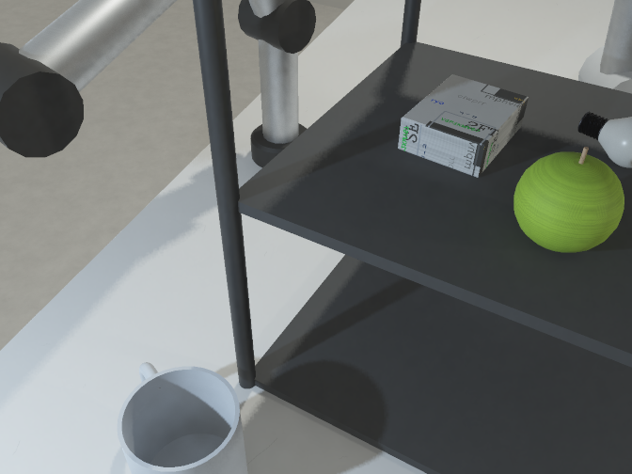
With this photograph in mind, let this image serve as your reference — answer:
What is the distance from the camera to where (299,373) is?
1.793 ft

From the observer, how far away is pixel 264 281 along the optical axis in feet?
2.12

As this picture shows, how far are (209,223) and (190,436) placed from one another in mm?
276

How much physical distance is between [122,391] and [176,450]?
0.08m

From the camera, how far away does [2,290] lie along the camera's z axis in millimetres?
1895

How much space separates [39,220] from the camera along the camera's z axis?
2145mm

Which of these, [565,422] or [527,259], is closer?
[527,259]

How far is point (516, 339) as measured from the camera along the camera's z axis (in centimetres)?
57.8

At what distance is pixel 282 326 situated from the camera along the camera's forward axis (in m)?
0.60

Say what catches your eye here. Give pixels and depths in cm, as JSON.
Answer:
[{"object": "box", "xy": [462, 124], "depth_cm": 43.7}, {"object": "mug", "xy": [181, 423], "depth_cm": 49.4}, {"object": "bulb", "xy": [624, 138], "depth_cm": 42.6}]

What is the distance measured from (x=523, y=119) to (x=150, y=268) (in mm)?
400

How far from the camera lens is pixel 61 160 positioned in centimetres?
242.1

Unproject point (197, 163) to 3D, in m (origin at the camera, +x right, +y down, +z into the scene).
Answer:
(-0.153, -0.096, 0.807)

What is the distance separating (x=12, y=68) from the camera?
397mm

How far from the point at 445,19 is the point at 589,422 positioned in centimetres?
87.7

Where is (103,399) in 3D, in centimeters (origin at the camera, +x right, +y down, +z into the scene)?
(-18.3, 14.0, 53.6)

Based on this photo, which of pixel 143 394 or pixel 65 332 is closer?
pixel 143 394
